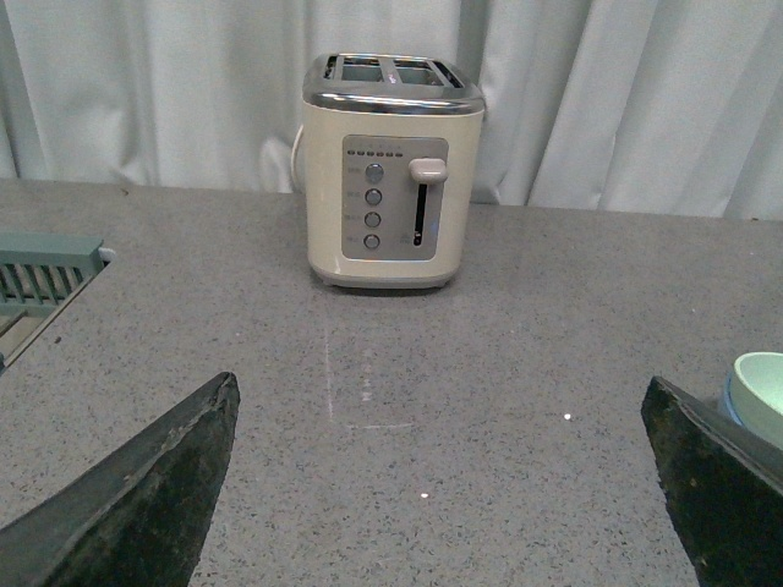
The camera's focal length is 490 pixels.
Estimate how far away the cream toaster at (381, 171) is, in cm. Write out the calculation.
Physical span ≈ 14.4 cm
Edges: (306, 171), (472, 171)
Apparent span = 472 - 306 = 166 px
Depth = focal length · physical span / apparent span = 490 · 14.4 / 166 = 42.5 cm
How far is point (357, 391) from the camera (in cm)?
37.4
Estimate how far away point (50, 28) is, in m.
0.576
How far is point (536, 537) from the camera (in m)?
0.282
